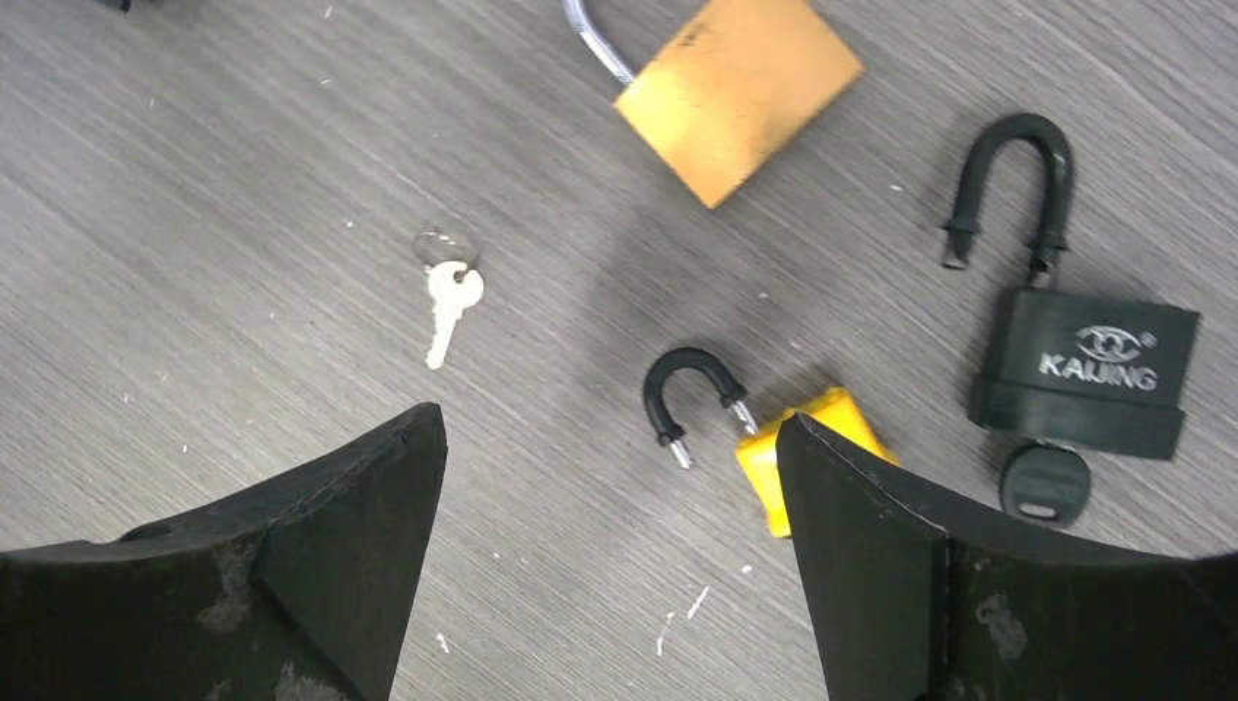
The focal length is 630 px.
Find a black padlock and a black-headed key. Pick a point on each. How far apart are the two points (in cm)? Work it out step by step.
Black padlock: at (1086, 373), depth ≈ 19.5 cm
Black-headed key: at (1044, 487), depth ≈ 21.0 cm
Gap in the image plane ≈ 3.9 cm
Depth gap = 21.0 - 19.5 = 1.5 cm
Straight-line distance = √(gap in the image plane² + depth gap²) = √(3.9² + 1.5²) = 4.2 cm
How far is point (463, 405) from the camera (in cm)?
25.7
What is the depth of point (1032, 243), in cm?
20.6
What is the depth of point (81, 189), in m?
0.27
